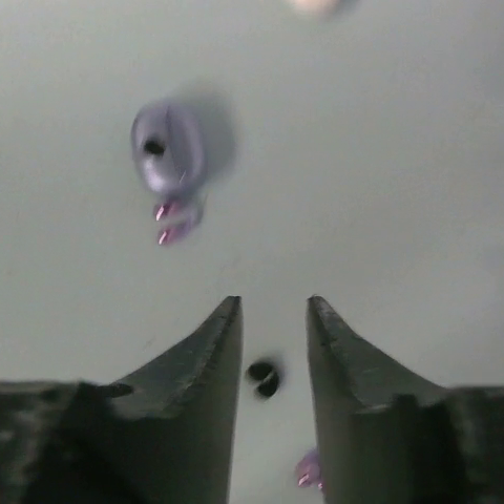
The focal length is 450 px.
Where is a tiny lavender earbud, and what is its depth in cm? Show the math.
Position in the image: (165, 135)
Endpoints: (161, 102), (174, 196)
Span in the image = √((174 − 161)² + (196 − 102)²) = 95 px
Actual span ≈ 6.3 cm
Depth = focal length × actual span ÷ span in the image = 450 × 6.3 ÷ 95 = 29.8 cm
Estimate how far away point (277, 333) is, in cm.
32.4
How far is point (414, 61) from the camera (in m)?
0.335
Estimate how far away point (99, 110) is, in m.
0.315
